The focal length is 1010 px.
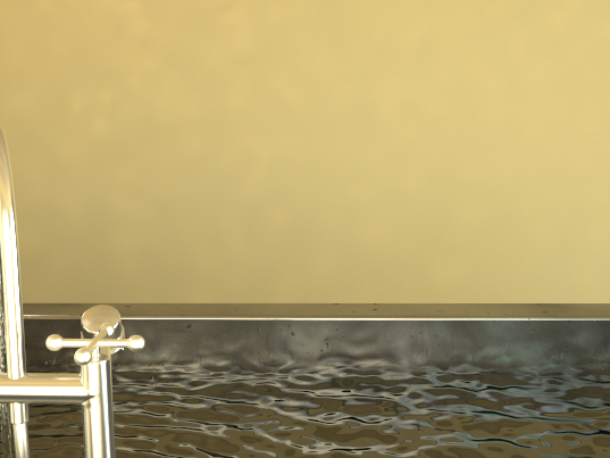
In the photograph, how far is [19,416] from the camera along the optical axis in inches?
40.5

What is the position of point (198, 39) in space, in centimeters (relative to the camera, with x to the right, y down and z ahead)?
(-46, -81, 424)

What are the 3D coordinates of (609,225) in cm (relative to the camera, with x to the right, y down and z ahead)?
(127, -2, 428)

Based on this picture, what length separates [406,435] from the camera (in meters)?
1.68

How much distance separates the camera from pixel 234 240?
440cm

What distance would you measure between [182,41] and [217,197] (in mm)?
689

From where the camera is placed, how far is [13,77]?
14.2 ft

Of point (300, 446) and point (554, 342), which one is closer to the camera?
point (300, 446)

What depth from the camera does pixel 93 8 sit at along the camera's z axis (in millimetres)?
4243

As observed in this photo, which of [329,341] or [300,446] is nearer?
[300,446]

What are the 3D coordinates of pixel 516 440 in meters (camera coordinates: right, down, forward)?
(0.34, 0.34, 1.66)

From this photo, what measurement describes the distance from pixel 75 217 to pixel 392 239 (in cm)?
140

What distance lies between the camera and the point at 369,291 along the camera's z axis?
4.41 meters

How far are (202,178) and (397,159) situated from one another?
0.84m

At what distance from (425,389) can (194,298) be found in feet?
8.78

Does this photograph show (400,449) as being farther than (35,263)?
No

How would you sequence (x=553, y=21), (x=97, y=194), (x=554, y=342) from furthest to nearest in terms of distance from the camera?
(x=97, y=194) > (x=553, y=21) > (x=554, y=342)

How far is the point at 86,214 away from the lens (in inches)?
174

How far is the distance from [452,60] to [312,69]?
1.91 feet

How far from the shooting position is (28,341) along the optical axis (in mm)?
2010

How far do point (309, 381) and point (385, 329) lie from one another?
18cm

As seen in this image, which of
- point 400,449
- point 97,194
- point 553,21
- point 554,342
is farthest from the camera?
point 97,194

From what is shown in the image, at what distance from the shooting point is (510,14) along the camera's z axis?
413cm
